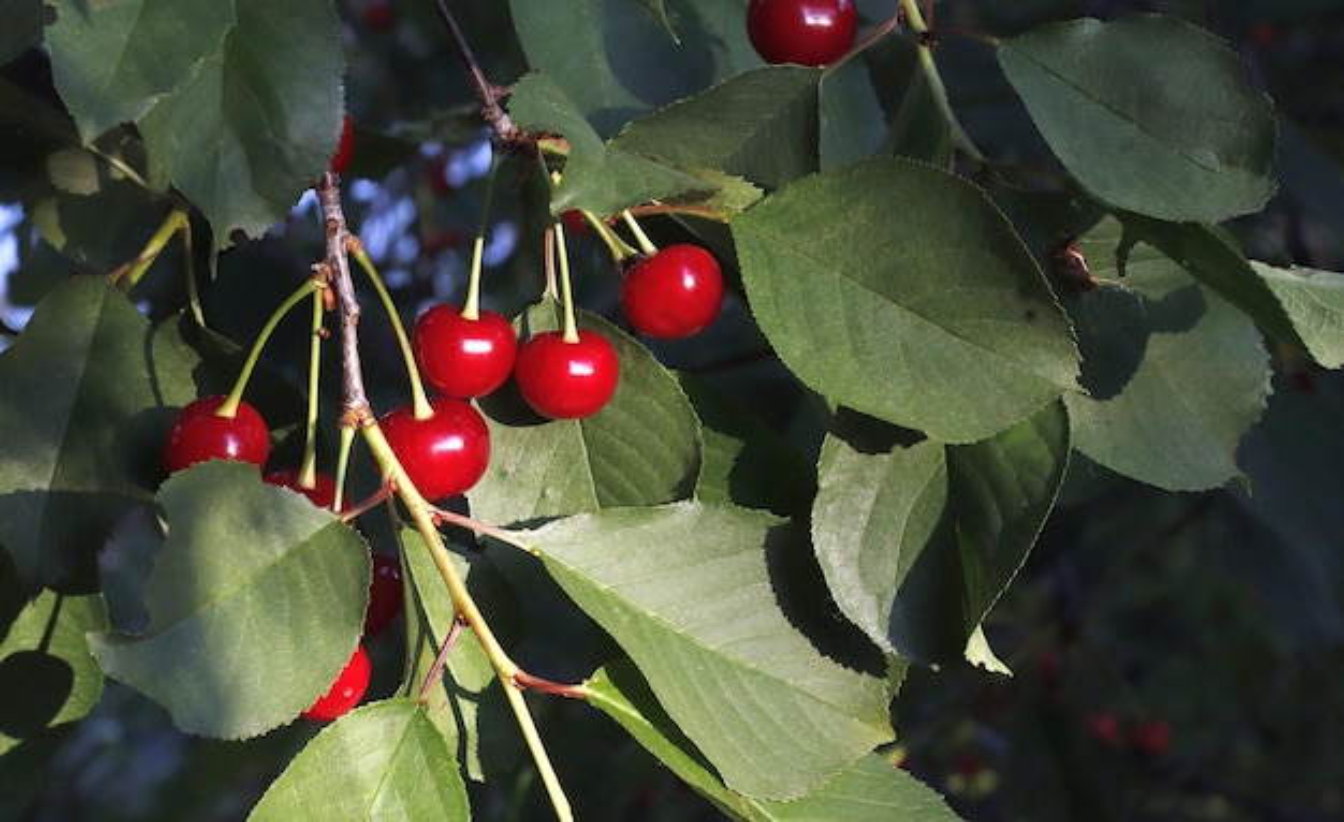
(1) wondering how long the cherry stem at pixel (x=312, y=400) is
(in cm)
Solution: 3.7 cm
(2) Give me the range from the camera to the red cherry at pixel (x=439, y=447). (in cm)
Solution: 37.5 cm
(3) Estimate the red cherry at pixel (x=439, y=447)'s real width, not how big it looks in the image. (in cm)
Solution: 1.9 cm
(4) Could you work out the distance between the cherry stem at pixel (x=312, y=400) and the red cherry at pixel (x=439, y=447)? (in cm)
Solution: 2.6 cm
